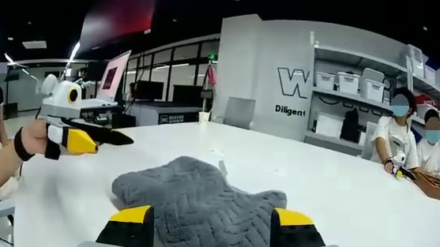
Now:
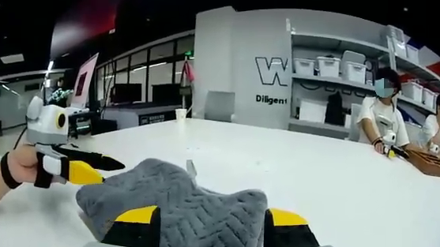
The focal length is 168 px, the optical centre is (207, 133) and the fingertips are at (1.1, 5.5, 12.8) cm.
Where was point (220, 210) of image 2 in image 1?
[248, 205]
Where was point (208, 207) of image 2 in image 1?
[238, 201]
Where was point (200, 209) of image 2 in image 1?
[231, 203]
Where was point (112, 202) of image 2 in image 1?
[151, 191]
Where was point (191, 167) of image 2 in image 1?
[223, 167]
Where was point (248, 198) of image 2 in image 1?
[272, 197]
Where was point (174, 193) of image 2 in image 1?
[211, 188]
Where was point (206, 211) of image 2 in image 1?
[237, 204]
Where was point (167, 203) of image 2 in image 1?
[204, 196]
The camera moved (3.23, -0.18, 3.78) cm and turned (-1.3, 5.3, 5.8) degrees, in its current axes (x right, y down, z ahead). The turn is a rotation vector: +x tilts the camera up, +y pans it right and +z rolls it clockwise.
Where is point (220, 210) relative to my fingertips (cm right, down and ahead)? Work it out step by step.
Same point in image 1: (248, 205)
Lens distortion: too large to triangulate
Depth ~ 17.8 cm
Right of the camera ~ 1.5 cm
Down from the camera ~ 8.8 cm
From the fingertips = (right, down, depth) - fingertips = (1.5, 8.8, 17.8) - (1.1, 5.5, 12.8) = (0.4, 3.3, 5.0) cm
Between the fingers? no
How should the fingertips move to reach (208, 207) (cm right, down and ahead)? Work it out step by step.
Same point in image 1: (238, 201)
Lens distortion: too large to triangulate
Depth ~ 19.0 cm
Right of the camera ~ 0.2 cm
Down from the camera ~ 8.9 cm
From the fingertips = (right, down, depth) - fingertips = (0.2, 8.9, 19.0) - (1.1, 5.5, 12.8) = (-0.9, 3.4, 6.2) cm
Between the fingers? no
